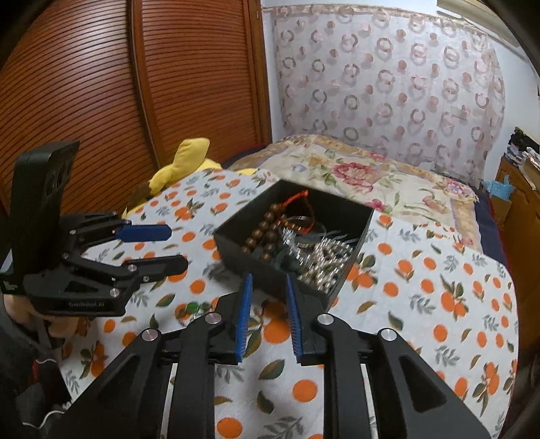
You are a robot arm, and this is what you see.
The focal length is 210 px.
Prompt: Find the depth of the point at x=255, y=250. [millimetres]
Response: 251mm

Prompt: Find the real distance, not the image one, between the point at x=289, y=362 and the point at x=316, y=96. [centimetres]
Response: 216.3cm

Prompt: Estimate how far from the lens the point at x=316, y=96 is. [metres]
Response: 1.724m

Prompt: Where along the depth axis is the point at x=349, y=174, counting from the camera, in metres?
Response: 0.990m

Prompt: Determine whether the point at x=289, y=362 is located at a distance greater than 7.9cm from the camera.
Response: Yes

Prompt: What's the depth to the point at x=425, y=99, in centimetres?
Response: 113.8cm

